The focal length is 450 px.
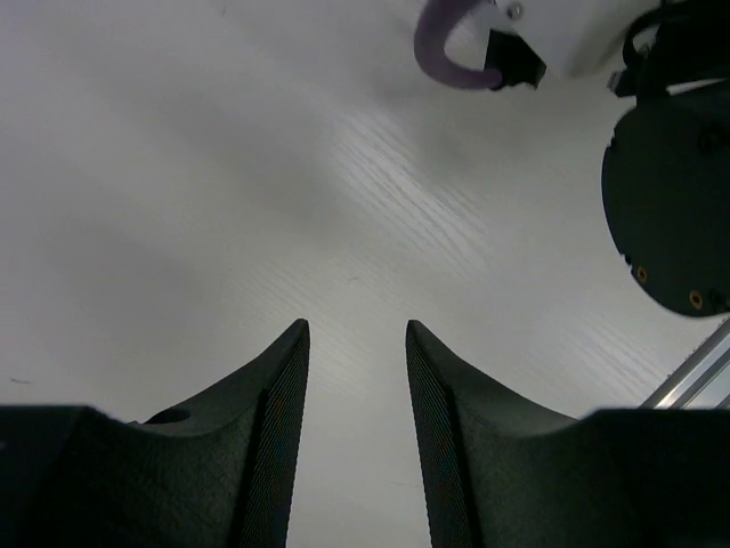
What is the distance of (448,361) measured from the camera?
0.106 m

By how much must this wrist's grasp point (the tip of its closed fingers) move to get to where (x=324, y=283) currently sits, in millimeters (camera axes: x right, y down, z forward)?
(-21, -14, 113)

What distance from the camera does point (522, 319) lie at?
0.928 feet

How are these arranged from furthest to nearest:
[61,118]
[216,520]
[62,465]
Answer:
1. [61,118]
2. [216,520]
3. [62,465]

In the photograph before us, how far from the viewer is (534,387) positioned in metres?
0.298

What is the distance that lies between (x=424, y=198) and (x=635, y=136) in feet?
0.499

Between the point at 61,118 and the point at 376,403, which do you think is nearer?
the point at 61,118

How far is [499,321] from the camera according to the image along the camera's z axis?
0.281 m

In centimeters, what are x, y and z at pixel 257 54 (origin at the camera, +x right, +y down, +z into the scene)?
(-5.5, -11.2, 22.5)

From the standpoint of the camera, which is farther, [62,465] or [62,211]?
[62,211]

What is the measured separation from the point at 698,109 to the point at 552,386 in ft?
0.791

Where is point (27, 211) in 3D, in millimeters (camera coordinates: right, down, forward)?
(-178, -34, 233)

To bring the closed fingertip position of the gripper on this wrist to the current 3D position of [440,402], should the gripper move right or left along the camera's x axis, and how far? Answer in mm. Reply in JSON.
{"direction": "right", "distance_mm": 18}

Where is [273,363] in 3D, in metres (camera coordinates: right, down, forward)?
(-0.022, 0.020, 0.104)

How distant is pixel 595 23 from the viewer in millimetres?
139

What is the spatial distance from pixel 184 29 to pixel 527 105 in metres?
0.183

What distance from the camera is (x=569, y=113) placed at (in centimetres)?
25.0

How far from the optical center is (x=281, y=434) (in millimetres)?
94

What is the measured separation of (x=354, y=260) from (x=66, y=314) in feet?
0.542

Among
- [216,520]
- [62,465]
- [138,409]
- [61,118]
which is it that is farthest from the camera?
[138,409]

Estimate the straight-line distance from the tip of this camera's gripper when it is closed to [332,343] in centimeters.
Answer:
12.7

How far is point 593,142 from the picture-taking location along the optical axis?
25.6 cm

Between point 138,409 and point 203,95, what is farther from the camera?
point 138,409

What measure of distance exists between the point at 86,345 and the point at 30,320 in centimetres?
3.2

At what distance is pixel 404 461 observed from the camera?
0.302 meters

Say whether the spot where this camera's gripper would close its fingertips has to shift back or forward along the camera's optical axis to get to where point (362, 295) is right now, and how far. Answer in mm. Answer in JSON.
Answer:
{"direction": "forward", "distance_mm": 117}

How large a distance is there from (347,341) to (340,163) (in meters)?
0.105
